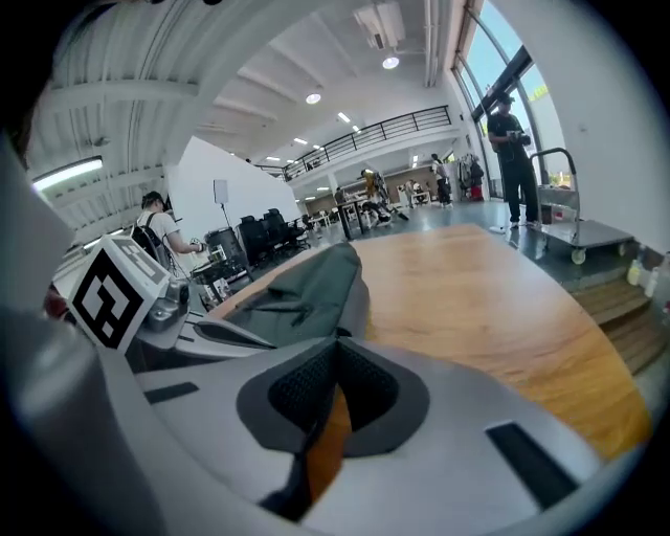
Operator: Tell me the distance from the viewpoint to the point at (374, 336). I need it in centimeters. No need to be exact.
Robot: 26 centimeters
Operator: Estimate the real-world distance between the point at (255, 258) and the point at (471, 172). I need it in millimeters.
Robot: 6362 millimeters
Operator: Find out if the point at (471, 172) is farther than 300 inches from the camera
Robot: no
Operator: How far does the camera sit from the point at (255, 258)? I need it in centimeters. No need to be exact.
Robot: 340 centimeters
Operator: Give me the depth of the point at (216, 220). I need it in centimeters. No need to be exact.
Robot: 274 centimeters
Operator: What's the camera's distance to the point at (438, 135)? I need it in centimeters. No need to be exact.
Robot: 403 centimeters
